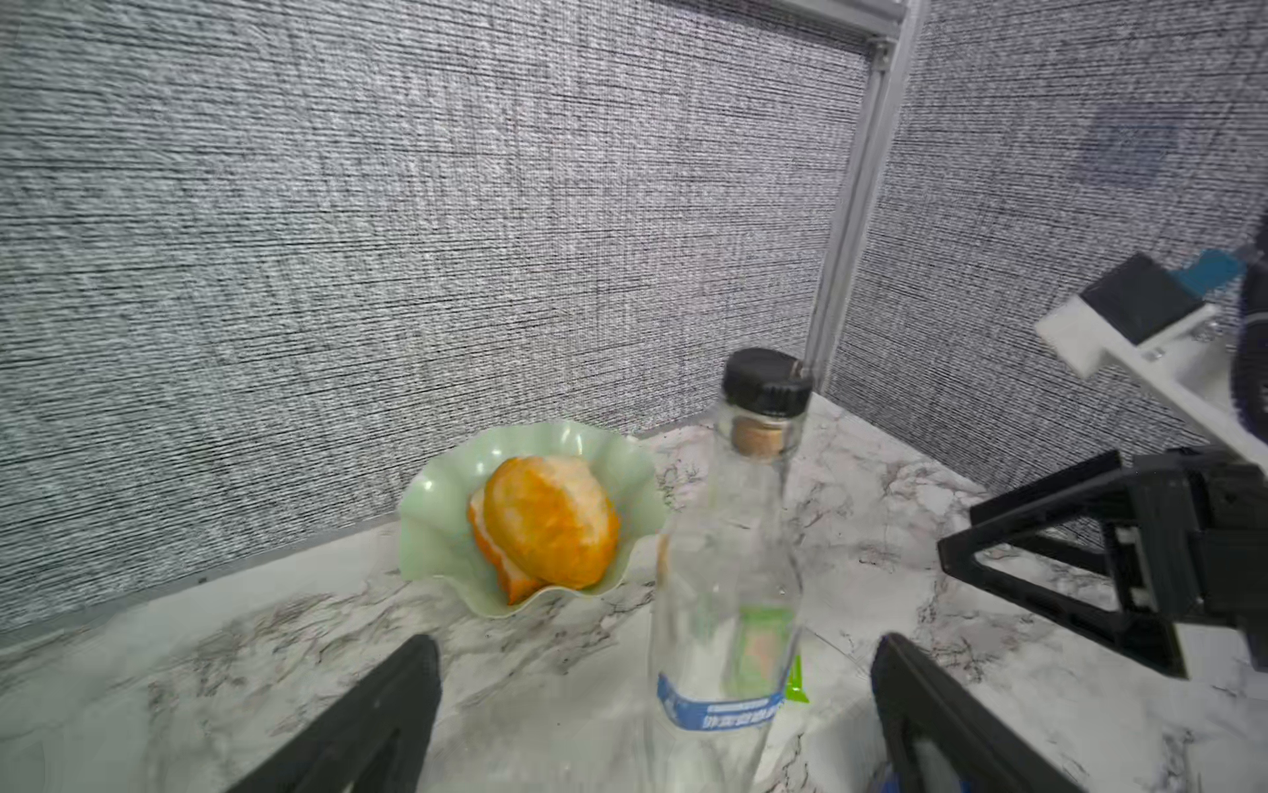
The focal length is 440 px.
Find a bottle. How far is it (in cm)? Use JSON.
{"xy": [727, 583], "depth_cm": 15.7}
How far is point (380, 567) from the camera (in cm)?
37.5
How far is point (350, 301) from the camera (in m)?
0.378
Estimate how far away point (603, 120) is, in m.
0.428
